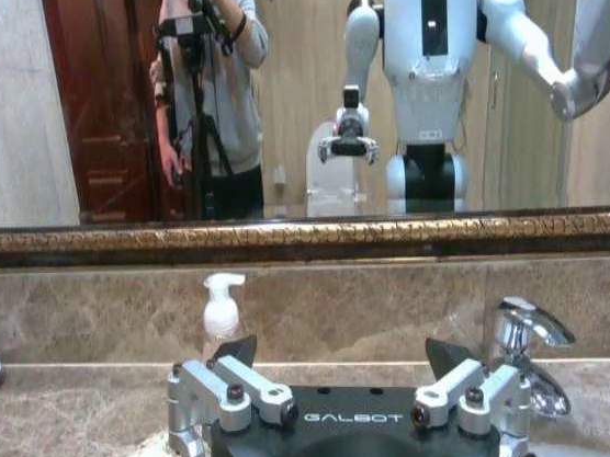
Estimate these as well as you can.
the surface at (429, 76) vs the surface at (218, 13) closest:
the surface at (429, 76)
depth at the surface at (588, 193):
1824 mm
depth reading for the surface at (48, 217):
1106 mm
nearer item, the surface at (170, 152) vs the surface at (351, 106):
the surface at (351, 106)
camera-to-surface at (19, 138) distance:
1021 mm
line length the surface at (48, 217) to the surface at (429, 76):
1179 mm
